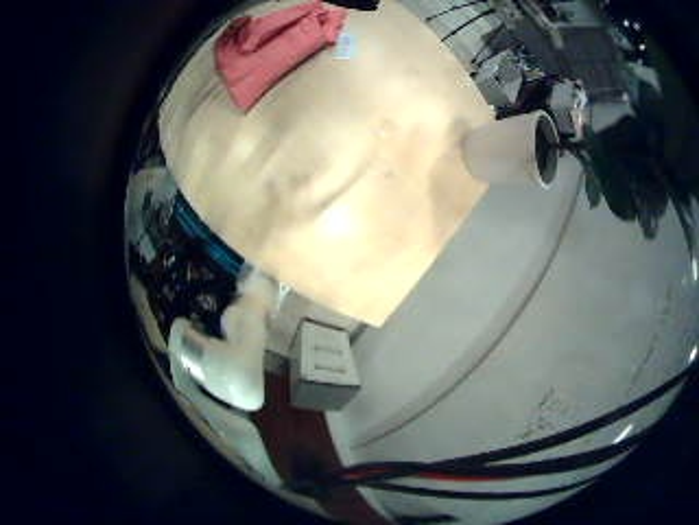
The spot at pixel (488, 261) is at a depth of 83.0 cm.
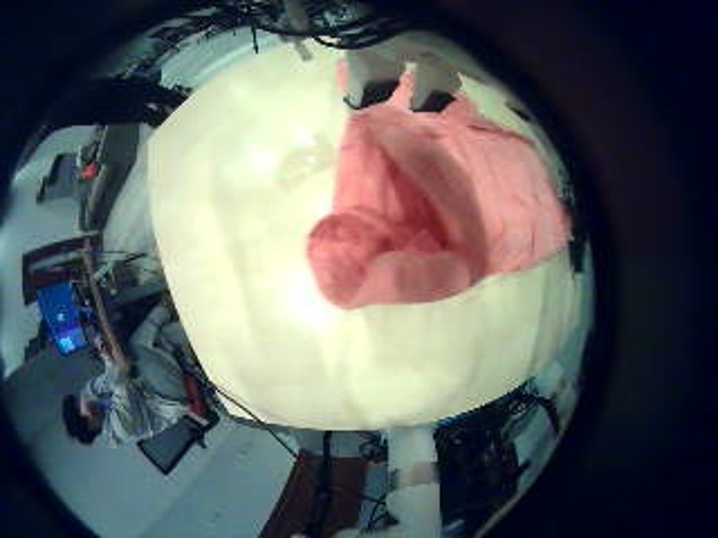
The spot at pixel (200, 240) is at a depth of 24.3 cm.
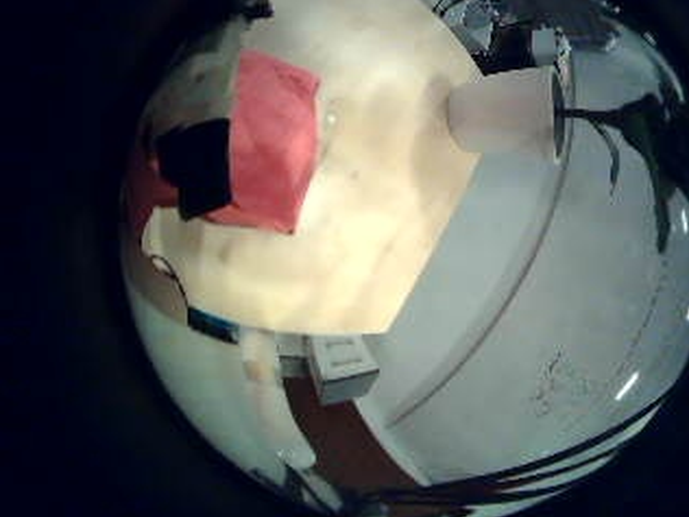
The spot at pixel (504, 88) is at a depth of 7.0 cm.
